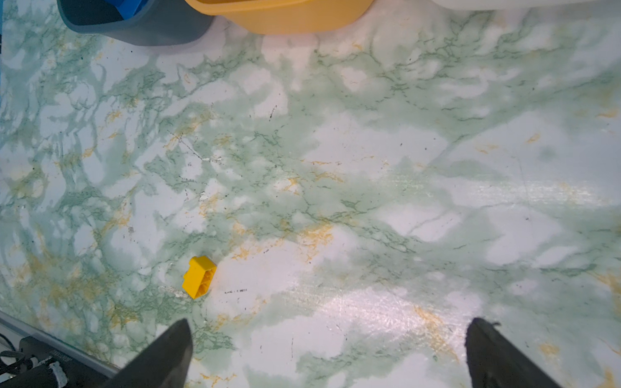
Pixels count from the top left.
What distance separates the point at 198,166 from the camera in cm? Leave out the unit.
Answer: 29.9
Which has the lower depth value, the point at 326,151 or the point at 542,291?
Answer: point at 542,291
what is distance of the point at 444,300 to the camera
(in cm) Leave out the unit.
Answer: 19.8
Which of the point at 430,123 or the point at 133,161 is the shorter distance from the camera?
Answer: point at 430,123
Please compute the straight-line distance between the point at 326,151 and the point at 430,123. (in cm) Leave out the unit.
Answer: 8.3
What distance is the point at 516,180 from the camera at in cm? Leave out the unit.
Answer: 17.5
